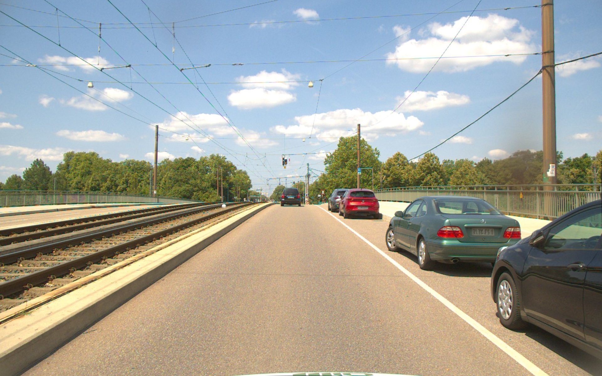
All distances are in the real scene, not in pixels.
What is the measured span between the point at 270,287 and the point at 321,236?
8246mm

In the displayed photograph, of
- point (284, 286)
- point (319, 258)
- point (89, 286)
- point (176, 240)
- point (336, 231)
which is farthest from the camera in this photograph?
point (336, 231)

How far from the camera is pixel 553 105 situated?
18733mm

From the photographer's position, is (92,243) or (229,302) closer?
(229,302)

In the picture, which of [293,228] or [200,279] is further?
[293,228]

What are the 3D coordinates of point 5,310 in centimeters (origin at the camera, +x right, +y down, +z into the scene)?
(-343, 136, 577)

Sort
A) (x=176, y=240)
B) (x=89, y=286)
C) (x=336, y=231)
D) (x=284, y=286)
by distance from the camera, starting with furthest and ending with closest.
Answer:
(x=336, y=231)
(x=176, y=240)
(x=284, y=286)
(x=89, y=286)

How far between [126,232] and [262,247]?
4913 mm

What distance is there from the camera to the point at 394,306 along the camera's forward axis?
6.66 m

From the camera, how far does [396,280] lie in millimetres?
8430

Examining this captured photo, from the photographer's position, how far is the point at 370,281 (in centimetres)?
829

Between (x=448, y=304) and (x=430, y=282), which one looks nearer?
(x=448, y=304)

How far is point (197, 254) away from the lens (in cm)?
1115

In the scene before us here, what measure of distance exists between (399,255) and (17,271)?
7630 mm

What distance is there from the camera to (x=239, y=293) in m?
7.27

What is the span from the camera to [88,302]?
5.67m

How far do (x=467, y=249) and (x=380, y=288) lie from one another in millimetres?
2015

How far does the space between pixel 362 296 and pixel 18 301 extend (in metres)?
4.36

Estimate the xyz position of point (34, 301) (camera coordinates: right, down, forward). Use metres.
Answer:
(-3.05, 1.25, 5.69)

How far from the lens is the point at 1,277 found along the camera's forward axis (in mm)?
7862

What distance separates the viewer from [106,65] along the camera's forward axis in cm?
1889

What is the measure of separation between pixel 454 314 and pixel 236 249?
22.6 ft

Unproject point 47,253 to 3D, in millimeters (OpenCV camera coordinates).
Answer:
(-5284, 1338, 10362)
